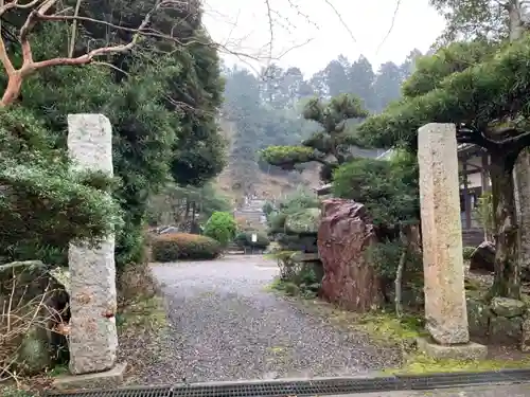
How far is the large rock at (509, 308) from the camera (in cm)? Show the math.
Edge pixels: (489, 305), (524, 309)
True size ≈ 32.1 cm
Size in pixels = √((524 − 489)² + (309 − 305)²) = 35 px
Focal length ≈ 400 px
Depth = focal length × true size ÷ size in pixels = 400 × 32.1 ÷ 35 = 366.9 cm
